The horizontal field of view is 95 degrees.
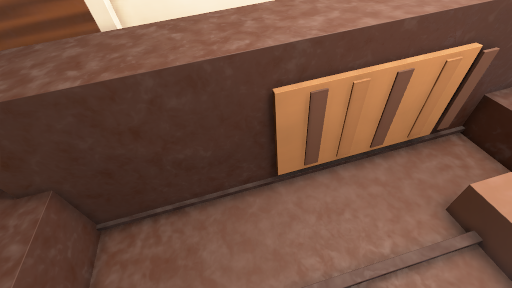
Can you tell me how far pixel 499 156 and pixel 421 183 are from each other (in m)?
0.31

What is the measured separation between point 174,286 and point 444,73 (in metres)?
0.98

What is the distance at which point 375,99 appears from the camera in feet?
2.26

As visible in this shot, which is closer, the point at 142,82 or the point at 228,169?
the point at 142,82

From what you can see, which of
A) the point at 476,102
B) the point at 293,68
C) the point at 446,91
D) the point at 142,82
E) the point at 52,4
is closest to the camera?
the point at 142,82

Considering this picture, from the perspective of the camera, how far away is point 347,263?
0.67m

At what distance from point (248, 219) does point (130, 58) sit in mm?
573

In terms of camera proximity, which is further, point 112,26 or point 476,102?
point 476,102

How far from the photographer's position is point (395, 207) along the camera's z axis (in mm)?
770

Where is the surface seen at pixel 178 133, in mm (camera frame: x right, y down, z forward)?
(-202, -27, 618)

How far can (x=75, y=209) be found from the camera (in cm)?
71.0

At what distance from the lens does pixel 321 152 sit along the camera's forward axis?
0.80 m

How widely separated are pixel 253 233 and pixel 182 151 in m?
0.34

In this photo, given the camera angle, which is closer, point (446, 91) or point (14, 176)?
point (14, 176)

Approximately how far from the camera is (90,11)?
0.68 m

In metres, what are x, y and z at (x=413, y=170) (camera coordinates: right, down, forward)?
(0.572, 0.096, 0.861)

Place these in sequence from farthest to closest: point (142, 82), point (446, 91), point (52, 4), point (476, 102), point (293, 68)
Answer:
point (476, 102) → point (446, 91) → point (52, 4) → point (293, 68) → point (142, 82)

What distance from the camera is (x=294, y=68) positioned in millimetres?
572

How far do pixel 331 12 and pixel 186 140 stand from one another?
51.3 centimetres

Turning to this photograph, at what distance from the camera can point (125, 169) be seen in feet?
2.15

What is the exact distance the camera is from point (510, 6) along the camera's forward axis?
1.997 ft

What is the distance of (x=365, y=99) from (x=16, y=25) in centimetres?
100.0

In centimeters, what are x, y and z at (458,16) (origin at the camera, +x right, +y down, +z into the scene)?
(50.4, -31.7, 58.9)
